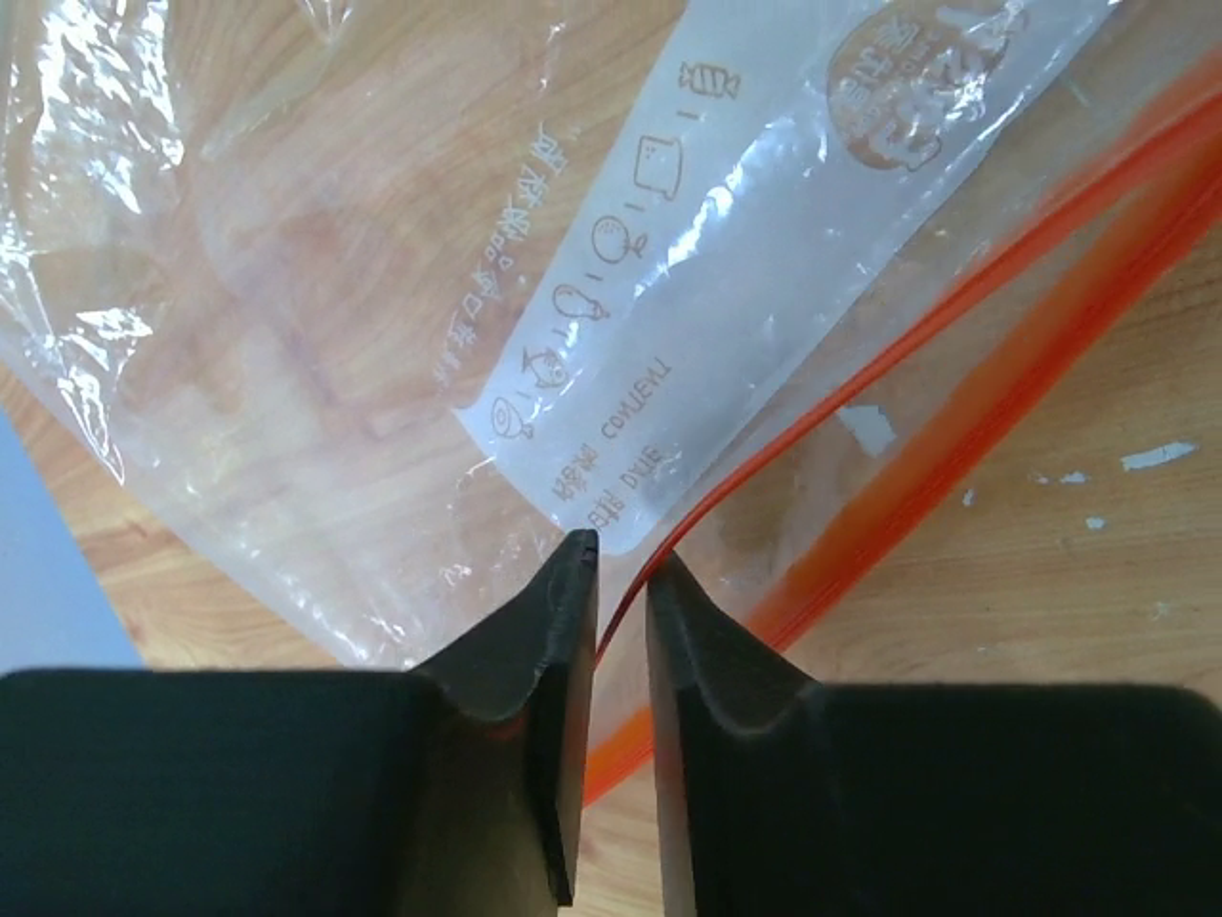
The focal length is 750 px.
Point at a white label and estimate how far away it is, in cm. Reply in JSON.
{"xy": [795, 138], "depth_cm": 11.6}
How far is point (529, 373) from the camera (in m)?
0.17
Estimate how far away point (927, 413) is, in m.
0.12
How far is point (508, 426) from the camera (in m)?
0.18
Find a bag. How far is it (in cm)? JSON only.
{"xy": [405, 295], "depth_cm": 18.5}
